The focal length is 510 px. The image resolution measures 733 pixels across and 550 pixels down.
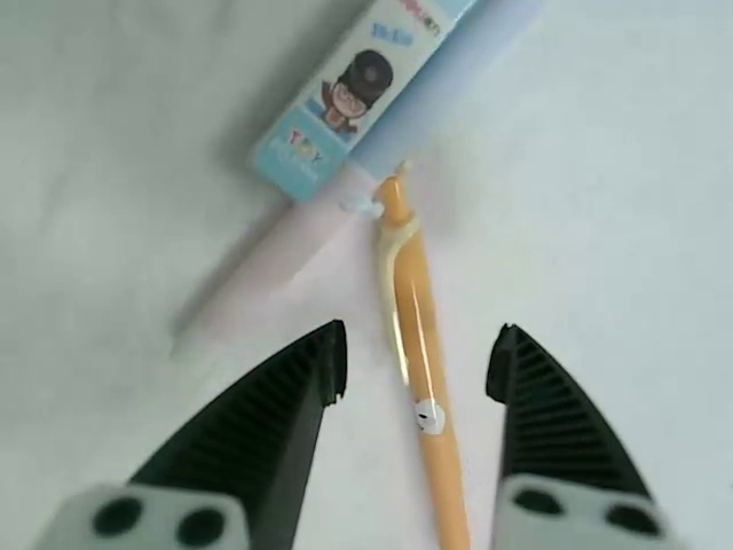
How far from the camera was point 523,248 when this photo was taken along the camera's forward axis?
0.509ft

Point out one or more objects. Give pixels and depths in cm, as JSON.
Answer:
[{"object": "light blue packet", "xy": [385, 80], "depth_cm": 11.2}, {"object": "pale pen", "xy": [259, 288], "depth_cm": 13.5}, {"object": "orange pen", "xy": [422, 367], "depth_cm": 15.5}]

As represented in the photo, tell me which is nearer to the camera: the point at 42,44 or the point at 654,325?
the point at 42,44

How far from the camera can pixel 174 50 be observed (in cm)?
12.9

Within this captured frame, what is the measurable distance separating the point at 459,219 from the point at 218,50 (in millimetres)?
78

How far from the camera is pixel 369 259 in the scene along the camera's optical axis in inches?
5.76

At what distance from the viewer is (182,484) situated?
0.085m

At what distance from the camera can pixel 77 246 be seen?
0.139 metres

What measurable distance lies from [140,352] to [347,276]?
6.3 cm

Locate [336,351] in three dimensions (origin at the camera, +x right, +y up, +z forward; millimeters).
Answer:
(-11, -19, 129)

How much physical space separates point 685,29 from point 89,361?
7.54 inches

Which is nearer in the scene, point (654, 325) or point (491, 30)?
point (491, 30)

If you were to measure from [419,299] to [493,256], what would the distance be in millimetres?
27

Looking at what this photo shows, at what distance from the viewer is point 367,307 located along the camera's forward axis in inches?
5.97

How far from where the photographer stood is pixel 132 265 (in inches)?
5.59

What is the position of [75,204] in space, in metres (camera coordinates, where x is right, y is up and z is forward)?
(-0.080, 0.019, 0.136)

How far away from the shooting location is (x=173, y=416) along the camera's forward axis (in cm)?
15.6
